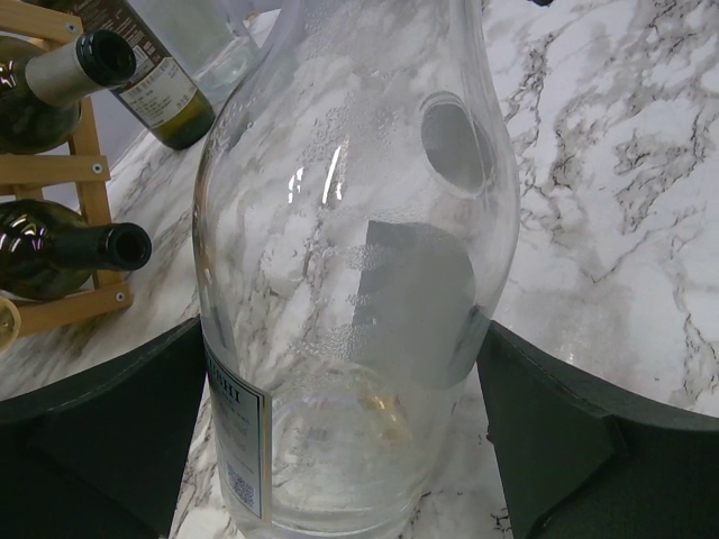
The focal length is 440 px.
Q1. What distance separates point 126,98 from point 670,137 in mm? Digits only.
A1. 478

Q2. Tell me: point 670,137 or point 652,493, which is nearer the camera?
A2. point 652,493

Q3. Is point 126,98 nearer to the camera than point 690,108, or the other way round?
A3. point 690,108

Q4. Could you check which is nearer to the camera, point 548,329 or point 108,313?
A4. point 548,329

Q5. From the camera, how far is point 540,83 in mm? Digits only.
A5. 311

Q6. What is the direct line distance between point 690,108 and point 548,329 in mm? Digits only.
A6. 158

